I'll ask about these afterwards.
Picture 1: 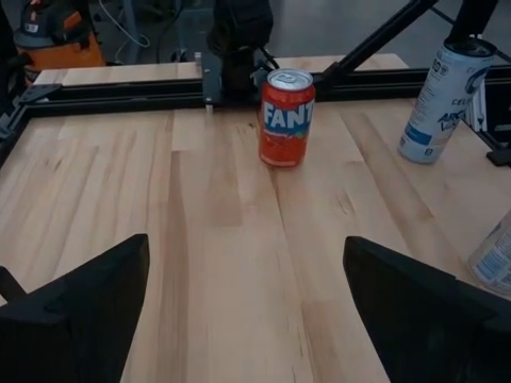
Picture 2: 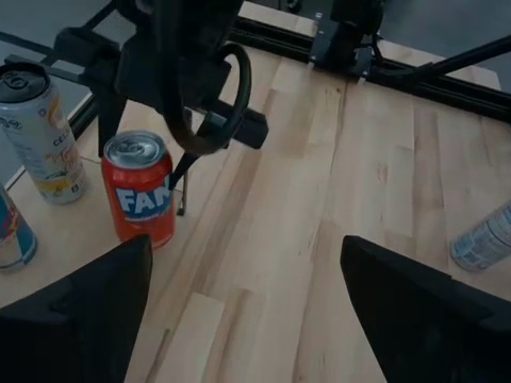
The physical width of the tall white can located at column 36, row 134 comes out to 5 centimetres.
